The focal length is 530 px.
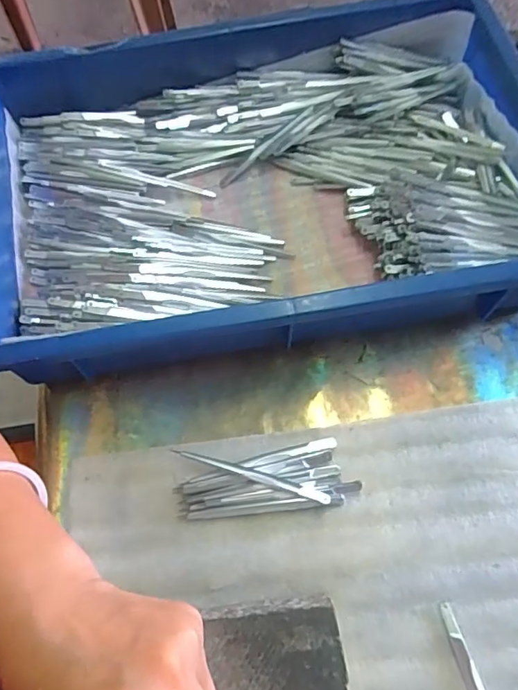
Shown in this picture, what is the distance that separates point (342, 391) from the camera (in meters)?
0.390

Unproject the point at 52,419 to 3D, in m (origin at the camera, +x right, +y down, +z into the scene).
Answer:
(-0.155, 0.057, 0.379)

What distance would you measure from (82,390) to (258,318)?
0.156m

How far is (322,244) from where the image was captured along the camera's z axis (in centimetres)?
44.2

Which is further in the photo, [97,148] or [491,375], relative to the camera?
[97,148]

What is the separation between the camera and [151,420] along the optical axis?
1.254 feet

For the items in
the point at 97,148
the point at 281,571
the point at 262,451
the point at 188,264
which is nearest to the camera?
the point at 281,571

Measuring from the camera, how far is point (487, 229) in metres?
0.385

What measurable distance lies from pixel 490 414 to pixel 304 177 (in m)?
0.249

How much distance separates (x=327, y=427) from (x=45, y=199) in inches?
12.05

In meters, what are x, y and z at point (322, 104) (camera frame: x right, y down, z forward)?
(0.052, -0.206, 0.482)

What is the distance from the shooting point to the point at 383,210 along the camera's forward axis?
42.0 centimetres

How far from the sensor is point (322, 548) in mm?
337

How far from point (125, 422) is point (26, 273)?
0.502ft

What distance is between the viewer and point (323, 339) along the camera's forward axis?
1.335ft

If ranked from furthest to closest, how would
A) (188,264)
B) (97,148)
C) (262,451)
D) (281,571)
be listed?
1. (97,148)
2. (188,264)
3. (262,451)
4. (281,571)

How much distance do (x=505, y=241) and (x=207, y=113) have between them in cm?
27.5

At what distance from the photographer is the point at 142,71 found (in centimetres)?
47.1

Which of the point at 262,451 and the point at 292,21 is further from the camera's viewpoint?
the point at 292,21

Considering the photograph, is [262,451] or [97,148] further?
[97,148]

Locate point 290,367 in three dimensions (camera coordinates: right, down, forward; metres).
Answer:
(0.021, 0.019, 0.399)

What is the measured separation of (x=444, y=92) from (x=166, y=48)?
0.801 feet

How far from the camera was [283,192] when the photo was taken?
1.546 ft
